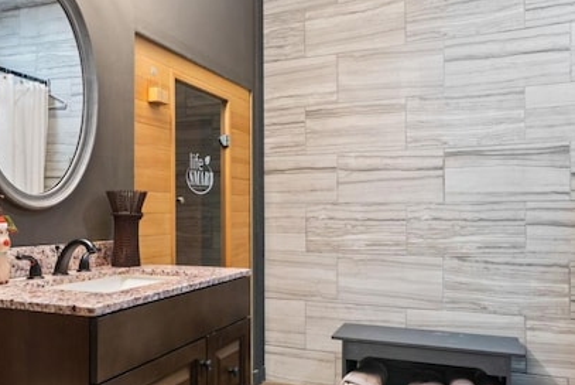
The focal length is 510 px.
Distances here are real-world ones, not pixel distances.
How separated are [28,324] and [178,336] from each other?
0.39m

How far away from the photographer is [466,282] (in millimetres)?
2872

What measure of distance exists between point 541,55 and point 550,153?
1.71 ft

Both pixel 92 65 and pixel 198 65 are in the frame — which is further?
pixel 198 65

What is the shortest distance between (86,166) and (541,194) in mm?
2288

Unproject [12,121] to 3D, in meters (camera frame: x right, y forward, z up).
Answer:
(-0.86, 1.54, 0.22)

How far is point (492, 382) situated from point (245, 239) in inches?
61.2

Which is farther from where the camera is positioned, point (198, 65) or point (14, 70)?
point (198, 65)

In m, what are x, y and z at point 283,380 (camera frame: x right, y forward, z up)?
(-0.03, 3.23, -1.20)

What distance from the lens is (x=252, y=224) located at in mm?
3204

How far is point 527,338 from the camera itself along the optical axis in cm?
276

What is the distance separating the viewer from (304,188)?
321cm

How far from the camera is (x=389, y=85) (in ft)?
9.97

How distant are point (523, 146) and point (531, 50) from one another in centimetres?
52

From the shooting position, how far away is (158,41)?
7.46 ft

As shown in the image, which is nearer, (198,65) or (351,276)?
(198,65)

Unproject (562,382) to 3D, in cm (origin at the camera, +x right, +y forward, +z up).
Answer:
(143, 270, -99)

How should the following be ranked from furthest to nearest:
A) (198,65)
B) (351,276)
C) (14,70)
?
(351,276) > (198,65) > (14,70)

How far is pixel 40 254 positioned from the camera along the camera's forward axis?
1601 mm

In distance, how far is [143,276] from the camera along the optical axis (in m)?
1.72

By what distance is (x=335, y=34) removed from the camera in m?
3.15

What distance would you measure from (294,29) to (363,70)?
0.54 m

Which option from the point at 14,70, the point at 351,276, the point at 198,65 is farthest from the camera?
the point at 351,276
